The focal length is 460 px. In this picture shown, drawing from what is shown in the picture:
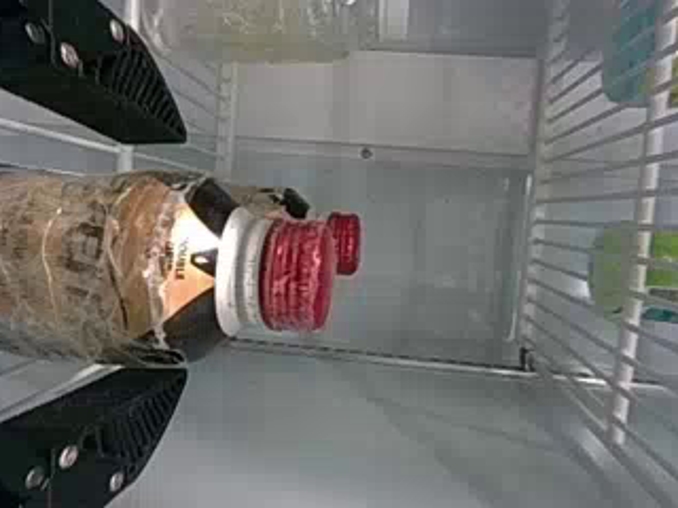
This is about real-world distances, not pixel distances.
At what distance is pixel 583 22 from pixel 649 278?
213 millimetres

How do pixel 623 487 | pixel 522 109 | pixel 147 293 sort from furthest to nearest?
pixel 522 109 → pixel 623 487 → pixel 147 293

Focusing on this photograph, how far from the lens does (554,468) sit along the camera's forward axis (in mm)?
240

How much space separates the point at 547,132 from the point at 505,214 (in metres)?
0.078

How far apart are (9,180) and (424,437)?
0.237 metres

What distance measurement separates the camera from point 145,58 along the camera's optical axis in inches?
6.05

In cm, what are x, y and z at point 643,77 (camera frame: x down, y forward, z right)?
(-9.6, 24.2, 16.4)

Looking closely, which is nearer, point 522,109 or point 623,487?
point 623,487

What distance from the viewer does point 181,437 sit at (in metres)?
0.253

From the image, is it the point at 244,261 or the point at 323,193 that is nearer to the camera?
the point at 244,261

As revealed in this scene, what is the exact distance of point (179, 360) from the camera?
158 mm

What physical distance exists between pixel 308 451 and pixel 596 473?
152 mm

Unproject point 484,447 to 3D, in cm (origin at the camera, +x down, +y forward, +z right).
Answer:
(11.0, 25.9, 8.2)

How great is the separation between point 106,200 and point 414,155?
31.6 centimetres

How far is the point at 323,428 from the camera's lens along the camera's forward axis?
10.69 inches

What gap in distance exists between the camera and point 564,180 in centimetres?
37.5

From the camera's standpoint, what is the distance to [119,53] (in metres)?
0.142

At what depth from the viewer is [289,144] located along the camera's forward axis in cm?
42.6

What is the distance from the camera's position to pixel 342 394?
323 millimetres

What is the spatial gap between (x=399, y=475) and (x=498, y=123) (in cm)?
30.8

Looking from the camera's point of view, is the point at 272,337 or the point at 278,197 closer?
the point at 278,197

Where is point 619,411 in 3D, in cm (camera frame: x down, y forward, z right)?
(8.4, 24.0, 14.9)

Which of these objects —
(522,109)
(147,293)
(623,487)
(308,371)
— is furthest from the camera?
(522,109)
